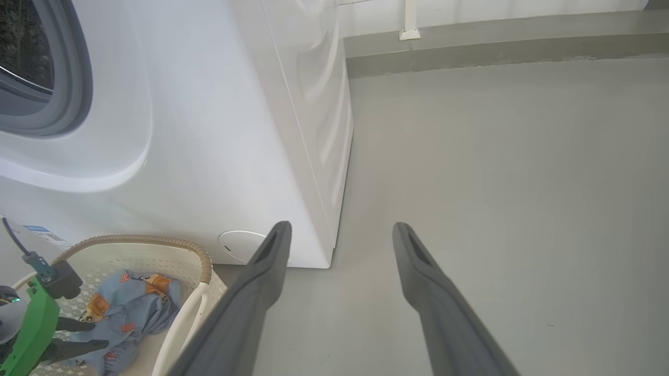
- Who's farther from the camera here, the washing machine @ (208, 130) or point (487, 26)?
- Farther: point (487, 26)
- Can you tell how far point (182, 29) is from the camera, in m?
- It's roughly 0.171 meters from the lens.
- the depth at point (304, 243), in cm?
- It's 36.6 centimeters away.
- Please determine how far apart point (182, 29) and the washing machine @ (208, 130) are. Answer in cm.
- Somewhere around 8.2 centimeters.
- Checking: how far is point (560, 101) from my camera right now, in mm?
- The camera is 650 millimeters from point (560, 101).
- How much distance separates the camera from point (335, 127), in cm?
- Estimated at 47.0 centimeters.
